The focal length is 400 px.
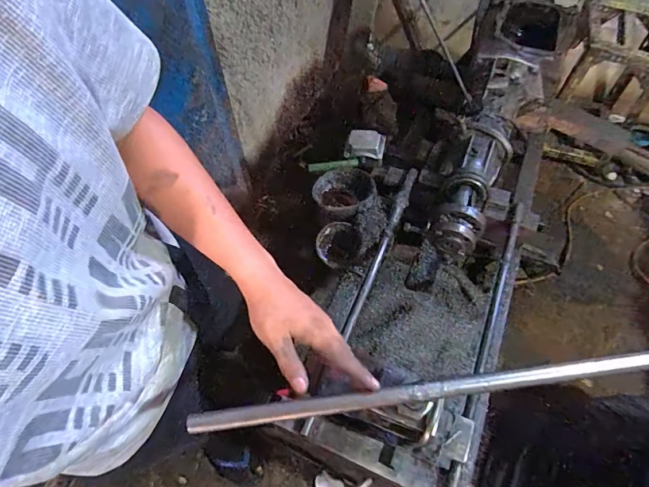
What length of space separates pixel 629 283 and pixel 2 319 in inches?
66.80

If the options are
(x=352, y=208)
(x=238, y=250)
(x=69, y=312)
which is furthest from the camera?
(x=352, y=208)

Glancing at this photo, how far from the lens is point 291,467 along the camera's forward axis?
3.745 ft

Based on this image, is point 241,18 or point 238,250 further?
point 241,18

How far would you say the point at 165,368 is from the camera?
0.47 meters

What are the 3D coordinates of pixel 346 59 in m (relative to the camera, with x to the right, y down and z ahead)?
(0.099, -0.855, 1.879)

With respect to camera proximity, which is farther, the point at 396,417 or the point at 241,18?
the point at 241,18

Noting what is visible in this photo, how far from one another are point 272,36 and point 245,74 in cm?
17.3

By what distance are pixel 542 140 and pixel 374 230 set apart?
1204mm

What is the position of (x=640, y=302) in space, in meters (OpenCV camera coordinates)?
(1.045, 0.197, 1.360)

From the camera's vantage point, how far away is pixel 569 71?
1.31 meters

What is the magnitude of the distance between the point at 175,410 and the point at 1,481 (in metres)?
1.02

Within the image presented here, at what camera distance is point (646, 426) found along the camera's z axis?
915mm

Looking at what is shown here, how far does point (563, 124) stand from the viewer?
0.99m

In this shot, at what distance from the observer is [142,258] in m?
0.42

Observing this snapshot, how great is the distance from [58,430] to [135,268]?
0.15 metres

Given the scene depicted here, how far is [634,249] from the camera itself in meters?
1.46

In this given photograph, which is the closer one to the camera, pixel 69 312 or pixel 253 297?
pixel 69 312

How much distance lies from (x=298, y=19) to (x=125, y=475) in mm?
1573

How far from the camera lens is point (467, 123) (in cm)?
74.0

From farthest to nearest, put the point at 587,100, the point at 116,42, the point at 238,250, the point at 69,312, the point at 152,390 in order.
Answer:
the point at 587,100
the point at 152,390
the point at 238,250
the point at 116,42
the point at 69,312

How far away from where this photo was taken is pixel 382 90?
1870 mm

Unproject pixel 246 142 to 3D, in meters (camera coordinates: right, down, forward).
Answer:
(-0.287, -0.368, 1.470)
